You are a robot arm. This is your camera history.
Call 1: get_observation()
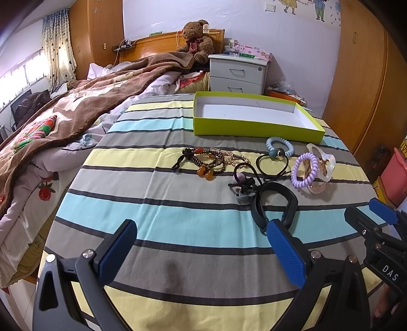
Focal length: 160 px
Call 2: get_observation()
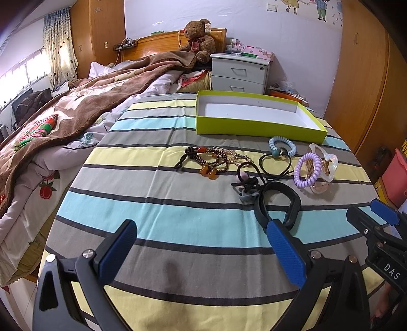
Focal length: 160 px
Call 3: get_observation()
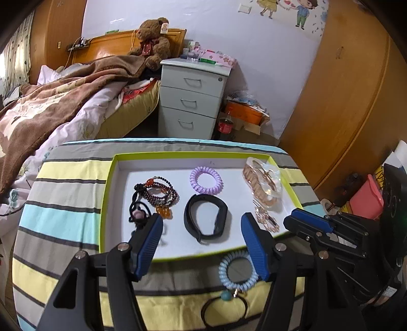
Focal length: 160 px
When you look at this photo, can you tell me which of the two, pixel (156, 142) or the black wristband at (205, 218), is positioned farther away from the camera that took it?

pixel (156, 142)

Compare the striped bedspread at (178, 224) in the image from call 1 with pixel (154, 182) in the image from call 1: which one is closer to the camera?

the striped bedspread at (178, 224) in the image from call 1

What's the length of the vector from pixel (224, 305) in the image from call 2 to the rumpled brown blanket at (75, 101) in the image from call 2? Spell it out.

one hundred seven centimetres

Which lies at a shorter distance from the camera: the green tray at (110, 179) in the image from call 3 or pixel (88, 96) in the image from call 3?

the green tray at (110, 179) in the image from call 3

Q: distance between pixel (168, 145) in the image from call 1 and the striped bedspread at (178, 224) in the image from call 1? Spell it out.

fourteen centimetres

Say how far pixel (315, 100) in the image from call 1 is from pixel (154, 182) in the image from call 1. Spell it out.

one hundred sixty centimetres

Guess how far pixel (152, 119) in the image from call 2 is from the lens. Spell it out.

thirty-one centimetres

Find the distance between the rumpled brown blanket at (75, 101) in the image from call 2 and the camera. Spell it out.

sixty-two centimetres

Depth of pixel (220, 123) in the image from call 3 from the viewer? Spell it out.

one hundred four centimetres

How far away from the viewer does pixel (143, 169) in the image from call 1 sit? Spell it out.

twenty-one centimetres

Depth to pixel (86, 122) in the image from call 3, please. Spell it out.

forty-two centimetres

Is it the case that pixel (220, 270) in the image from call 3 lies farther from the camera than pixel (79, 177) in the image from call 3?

no

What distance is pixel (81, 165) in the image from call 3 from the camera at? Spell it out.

twenty-two centimetres

